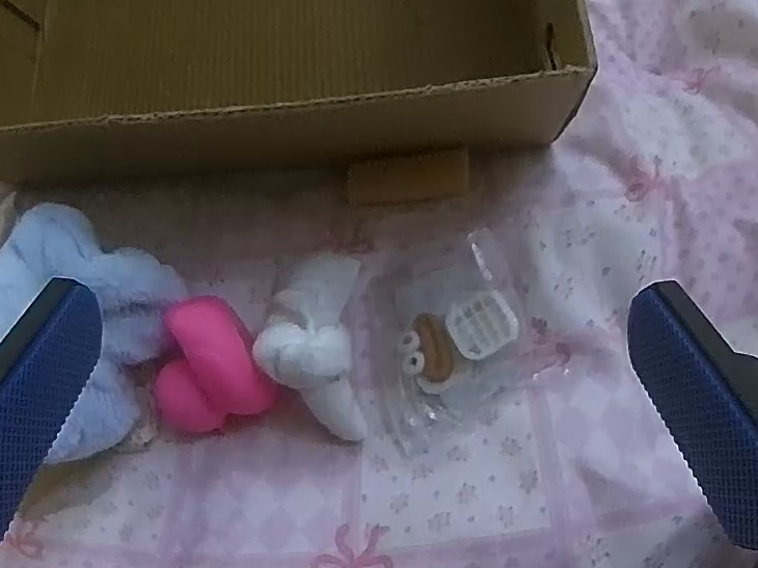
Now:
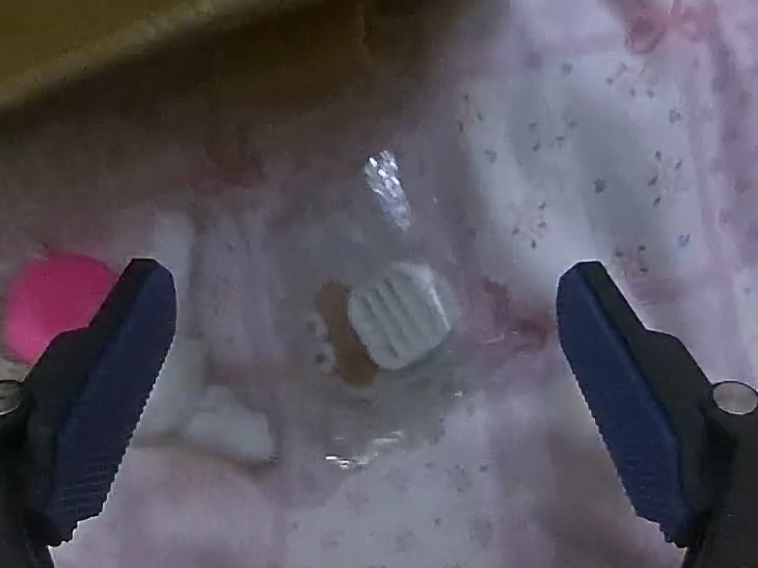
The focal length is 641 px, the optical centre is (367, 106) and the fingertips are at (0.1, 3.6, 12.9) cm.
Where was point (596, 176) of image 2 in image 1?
[604, 264]
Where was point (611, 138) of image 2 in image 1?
[614, 243]
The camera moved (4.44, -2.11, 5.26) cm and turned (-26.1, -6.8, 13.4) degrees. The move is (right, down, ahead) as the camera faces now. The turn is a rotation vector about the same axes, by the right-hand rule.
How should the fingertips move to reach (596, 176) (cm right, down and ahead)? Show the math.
In image 1: (604, 264)
Lens distortion: too large to triangulate
Estimated depth ≈ 14.6 cm
Right of the camera ≈ 5.5 cm
Down from the camera ≈ 1.7 cm
From the fingertips = (right, down, depth) - fingertips = (5.5, 1.7, 14.6) - (0.1, 3.6, 12.9) = (5.4, -1.9, 1.7) cm
Would closing now pinch that exact spot? no
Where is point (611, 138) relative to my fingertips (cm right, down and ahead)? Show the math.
In image 1: (614, 243)
Lens distortion: too large to triangulate
Estimated depth ≈ 14.8 cm
Right of the camera ≈ 5.9 cm
Down from the camera ≈ 0.8 cm
From the fingertips = (right, down, depth) - fingertips = (5.9, 0.8, 14.8) - (0.1, 3.6, 12.9) = (5.8, -2.8, 1.9) cm
Would closing now pinch that exact spot? no
